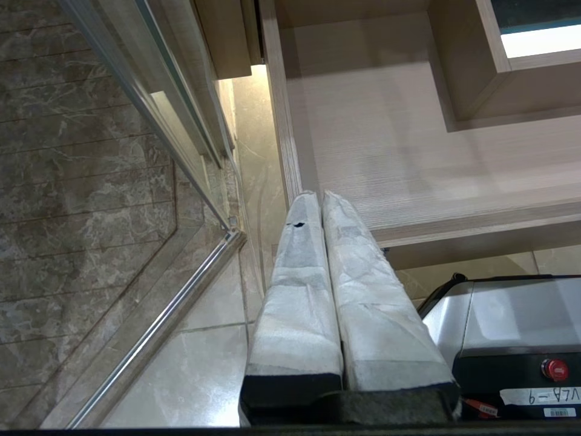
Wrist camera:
Could you figure out which of the surface at (387, 216) and the surface at (101, 347) is farther away?

The surface at (101, 347)

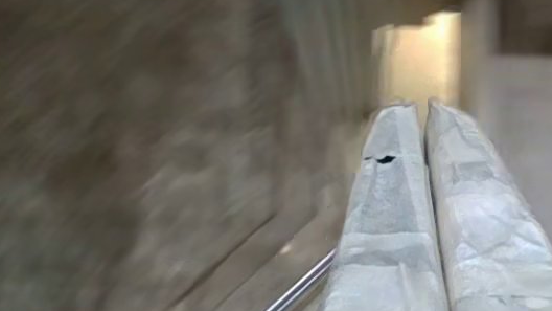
Could you figure out which of the surface at (248, 229) and the surface at (514, 83) is farther away?

The surface at (248, 229)

